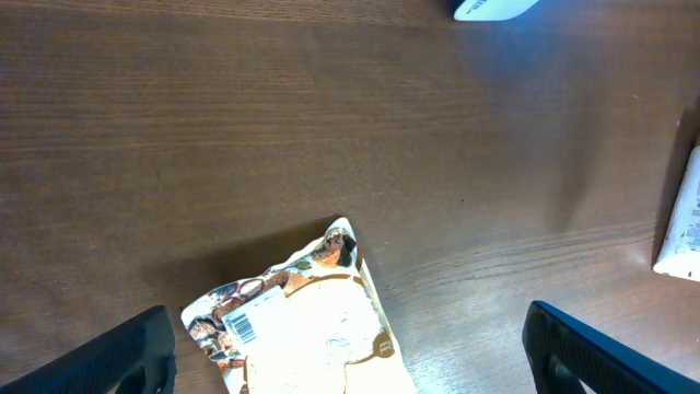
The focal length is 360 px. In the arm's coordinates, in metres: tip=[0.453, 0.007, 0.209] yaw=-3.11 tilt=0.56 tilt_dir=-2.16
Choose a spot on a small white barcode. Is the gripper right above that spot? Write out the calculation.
Small white barcode: at (242, 326)
Where the gripper would land: (261, 234)
Offset right in the picture ≈ -0.017 m
Offset up in the picture ≈ -0.067 m
Picture right, in the arm's axes = (cos(yaw), sin(yaw)) = (cos(-3.11), sin(-3.11)) = (-1.000, -0.032)
Picture up, in the arm's axes = (-sin(yaw), cos(yaw)) = (0.032, -1.000)
Move = offset right × picture right + offset up × picture up = -0.017 × (-1.000, -0.032) + (-0.067) × (0.032, -1.000) = (0.015, 0.068) m
New position = tip + move = (0.453, 0.007) + (0.015, 0.068) = (0.468, 0.075) m
Length of the move = √(0.015² + 0.068²) = 0.070 m
Lined up (within 0.02 m)? 0.070 ≥ 0.02, so no
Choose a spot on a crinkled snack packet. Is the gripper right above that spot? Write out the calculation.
Crinkled snack packet: at (290, 328)
Where the gripper would land: (261, 234)
Offset right in the picture ≈ 0.021 m
Offset up in the picture ≈ -0.075 m
Picture right, in the arm's axes = (cos(yaw), sin(yaw)) = (cos(-3.11), sin(-3.11)) = (-1.000, -0.032)
Picture up, in the arm's axes = (-sin(yaw), cos(yaw)) = (0.032, -1.000)
Move = offset right × picture right + offset up × picture up = 0.021 × (-1.000, -0.032) + (-0.075) × (0.032, -1.000) = (-0.023, 0.074) m
New position = tip + move = (0.453, 0.007) + (-0.023, 0.074) = (0.430, 0.081) m
Length of the move = √((-0.023)² + 0.074²) = 0.077 m
Lined up (within 0.02 m)? 0.077 ≥ 0.02, so no
